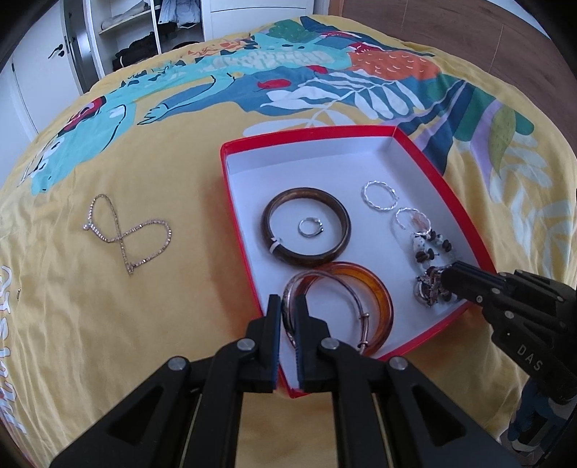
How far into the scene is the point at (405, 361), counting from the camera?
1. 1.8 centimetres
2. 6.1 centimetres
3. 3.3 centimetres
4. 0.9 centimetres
2.
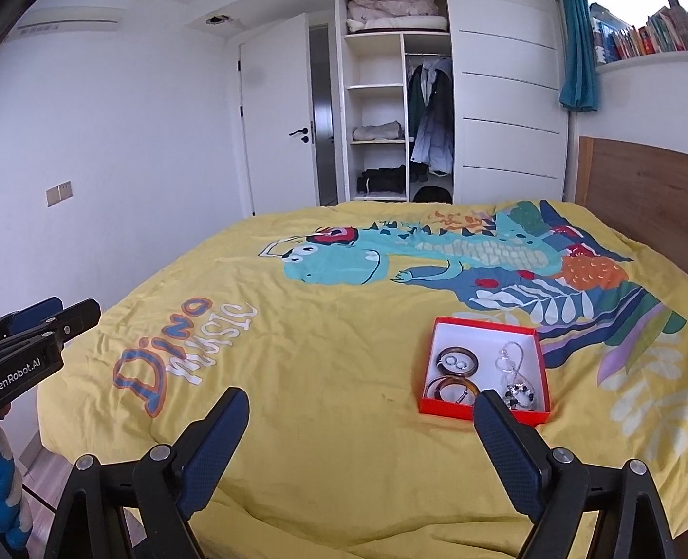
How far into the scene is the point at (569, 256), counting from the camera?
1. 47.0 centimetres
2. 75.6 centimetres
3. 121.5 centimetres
2.
